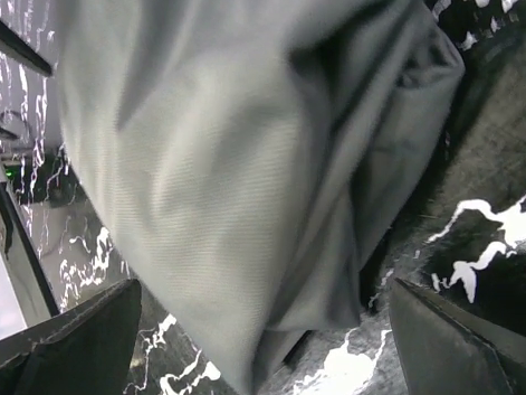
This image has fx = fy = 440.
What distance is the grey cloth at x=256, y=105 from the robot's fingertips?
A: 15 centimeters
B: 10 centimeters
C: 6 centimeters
C
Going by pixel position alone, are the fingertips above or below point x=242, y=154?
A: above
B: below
B
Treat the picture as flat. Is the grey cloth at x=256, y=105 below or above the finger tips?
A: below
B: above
B
